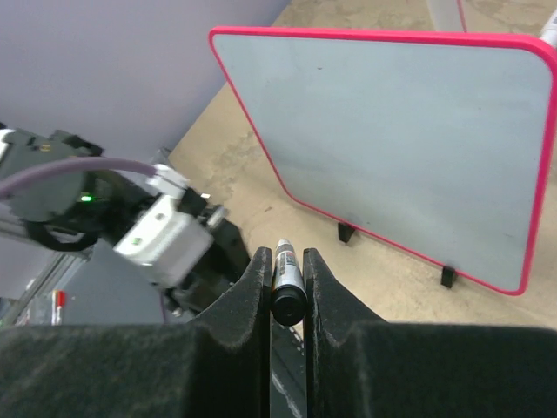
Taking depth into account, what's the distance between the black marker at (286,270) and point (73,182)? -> distance from the black marker at (286,270) to point (73,182) is roughly 7.5 inches
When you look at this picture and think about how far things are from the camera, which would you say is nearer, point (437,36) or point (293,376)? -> Of point (437,36) and point (293,376), the lower depth value goes to point (437,36).
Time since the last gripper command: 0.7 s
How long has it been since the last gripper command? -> 0.7 s
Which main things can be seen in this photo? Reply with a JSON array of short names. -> ["pale board with a pinkish-red edge", "black gripper fingers", "pen-like object with a black end", "blurry robot arm", "purple cable", "small black supports", "tan surface"]
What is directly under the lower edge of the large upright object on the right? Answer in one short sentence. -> Two small black supports are under the lower edge of the pale board.
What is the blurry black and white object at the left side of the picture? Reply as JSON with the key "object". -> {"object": "robot arm"}
